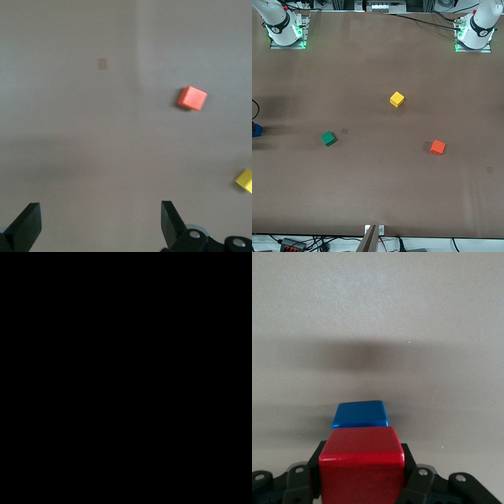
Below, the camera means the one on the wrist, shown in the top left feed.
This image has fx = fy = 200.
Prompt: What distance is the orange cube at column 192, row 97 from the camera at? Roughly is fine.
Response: approximately 54 centimeters

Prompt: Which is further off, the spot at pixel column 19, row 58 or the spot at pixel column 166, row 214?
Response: the spot at pixel column 19, row 58

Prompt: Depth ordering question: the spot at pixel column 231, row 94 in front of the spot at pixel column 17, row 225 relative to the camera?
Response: no

